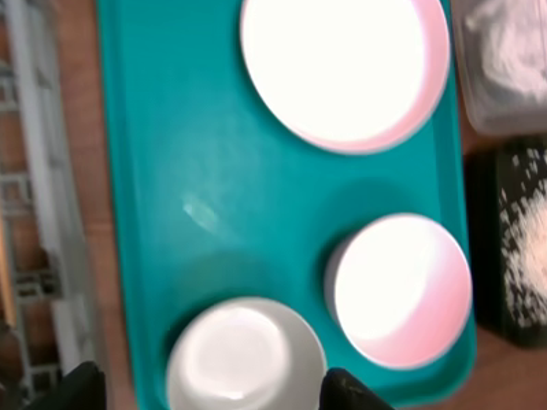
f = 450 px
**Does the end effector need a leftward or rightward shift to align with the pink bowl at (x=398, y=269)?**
right

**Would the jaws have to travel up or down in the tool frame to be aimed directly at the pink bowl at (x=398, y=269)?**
down

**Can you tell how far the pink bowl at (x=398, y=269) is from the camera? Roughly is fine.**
386 mm

